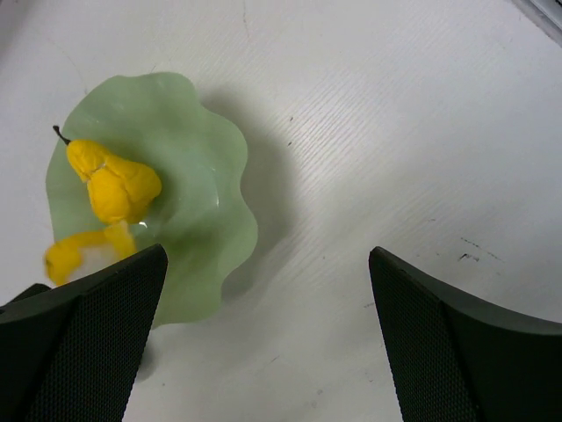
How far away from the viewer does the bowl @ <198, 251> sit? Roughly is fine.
about 349 mm
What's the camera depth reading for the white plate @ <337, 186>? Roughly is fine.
I can't tell, because I don't see any white plate.
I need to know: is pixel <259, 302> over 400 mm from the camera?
no
